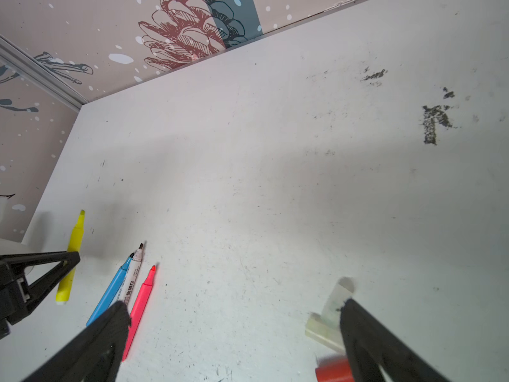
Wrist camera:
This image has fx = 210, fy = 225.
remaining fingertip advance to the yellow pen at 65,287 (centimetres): 14.6
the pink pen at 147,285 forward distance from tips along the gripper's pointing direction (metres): 0.156
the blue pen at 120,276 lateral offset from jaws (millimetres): left: 182
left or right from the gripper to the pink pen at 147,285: left
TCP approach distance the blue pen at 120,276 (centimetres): 18.1
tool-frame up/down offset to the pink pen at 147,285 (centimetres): down: 16.8
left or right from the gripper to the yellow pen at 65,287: left
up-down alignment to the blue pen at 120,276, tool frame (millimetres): down: 179
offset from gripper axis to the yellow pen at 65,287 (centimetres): left: 23.8, then down: 16.0
